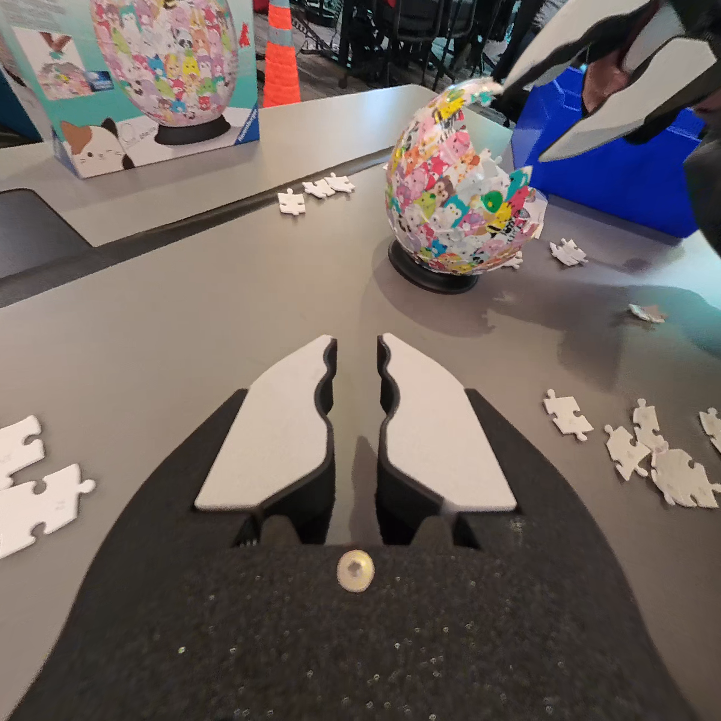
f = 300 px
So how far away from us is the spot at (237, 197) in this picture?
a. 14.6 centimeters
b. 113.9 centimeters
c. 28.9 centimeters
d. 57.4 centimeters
c
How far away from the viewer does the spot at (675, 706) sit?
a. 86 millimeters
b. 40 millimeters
b
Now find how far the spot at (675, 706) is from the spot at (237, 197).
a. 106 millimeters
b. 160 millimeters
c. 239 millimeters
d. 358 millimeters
d
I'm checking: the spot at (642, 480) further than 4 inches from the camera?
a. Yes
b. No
a
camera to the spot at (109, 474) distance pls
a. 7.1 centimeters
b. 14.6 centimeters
b
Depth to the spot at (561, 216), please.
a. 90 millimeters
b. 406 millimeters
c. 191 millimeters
b
